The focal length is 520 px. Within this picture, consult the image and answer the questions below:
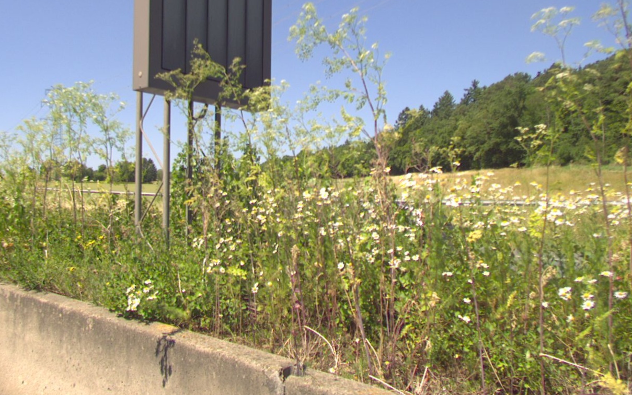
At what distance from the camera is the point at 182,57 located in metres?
3.34

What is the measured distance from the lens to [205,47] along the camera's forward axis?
345 cm

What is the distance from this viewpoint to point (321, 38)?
2958 mm

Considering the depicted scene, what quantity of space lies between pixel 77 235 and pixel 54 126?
93cm

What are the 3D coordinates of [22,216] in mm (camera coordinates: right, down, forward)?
(-2379, 151, 4001)

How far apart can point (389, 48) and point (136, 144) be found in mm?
2747

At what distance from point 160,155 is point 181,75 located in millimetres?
773

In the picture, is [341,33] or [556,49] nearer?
[556,49]

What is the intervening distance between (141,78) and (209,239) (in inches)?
56.3

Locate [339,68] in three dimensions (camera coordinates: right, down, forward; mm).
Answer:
(142, -788, 3273)

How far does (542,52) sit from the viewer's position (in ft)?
6.17

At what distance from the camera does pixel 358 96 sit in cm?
298

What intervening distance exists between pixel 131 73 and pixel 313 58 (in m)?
1.20

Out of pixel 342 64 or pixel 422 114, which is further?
pixel 342 64

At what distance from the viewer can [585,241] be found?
2191 mm

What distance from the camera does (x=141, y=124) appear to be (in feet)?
12.6

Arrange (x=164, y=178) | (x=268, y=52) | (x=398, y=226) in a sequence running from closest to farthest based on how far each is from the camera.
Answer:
(x=398, y=226)
(x=164, y=178)
(x=268, y=52)

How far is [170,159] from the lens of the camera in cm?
434

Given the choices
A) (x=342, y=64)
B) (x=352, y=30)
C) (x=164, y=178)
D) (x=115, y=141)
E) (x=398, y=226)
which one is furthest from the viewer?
(x=115, y=141)

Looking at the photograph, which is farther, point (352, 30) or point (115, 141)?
point (115, 141)

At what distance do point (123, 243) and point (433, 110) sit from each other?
3.32 meters

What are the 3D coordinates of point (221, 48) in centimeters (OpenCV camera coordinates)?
(-67, -102, 361)

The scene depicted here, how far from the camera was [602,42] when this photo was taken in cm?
178
